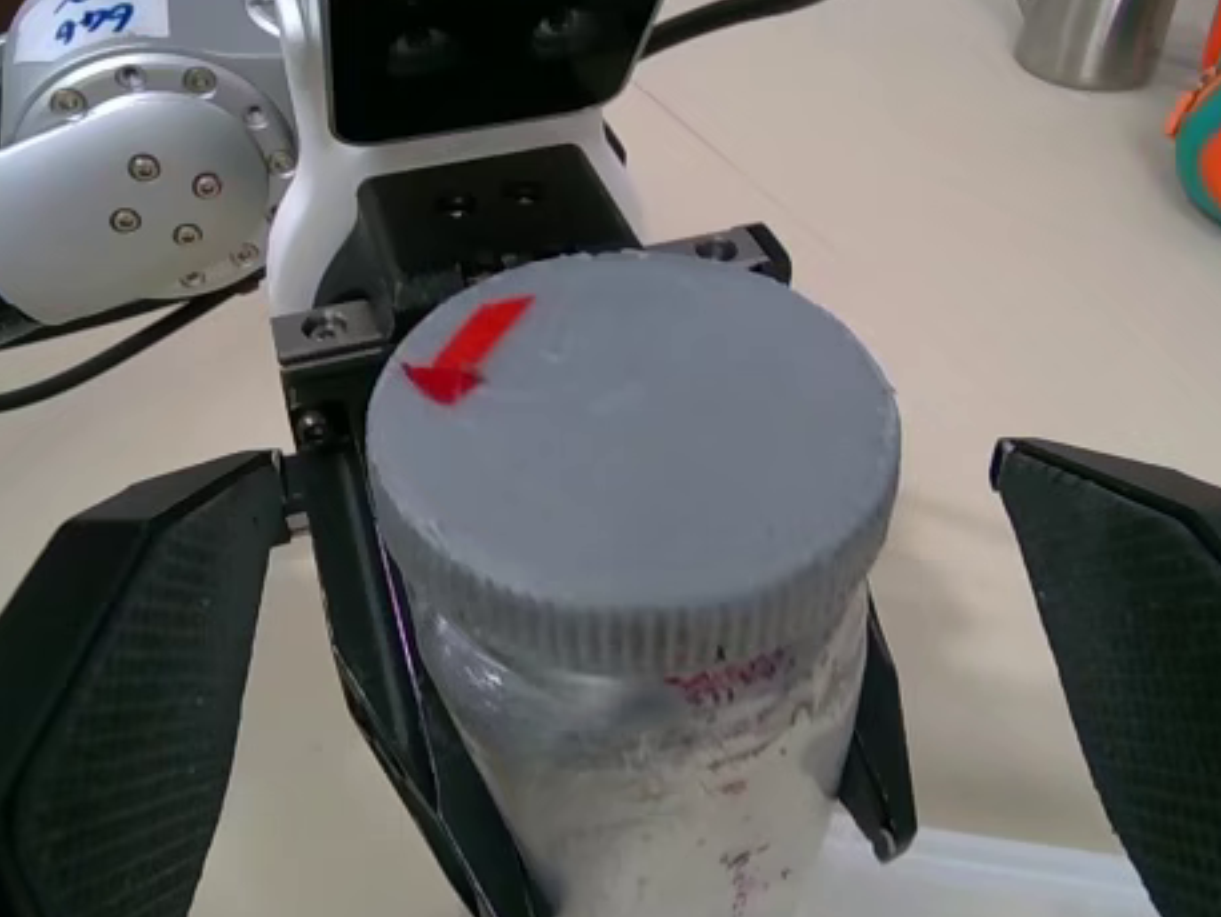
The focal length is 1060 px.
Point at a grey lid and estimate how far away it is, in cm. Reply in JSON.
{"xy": [659, 494], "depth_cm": 8.1}
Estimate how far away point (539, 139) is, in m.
0.154
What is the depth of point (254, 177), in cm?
20.1
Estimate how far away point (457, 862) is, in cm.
10.5
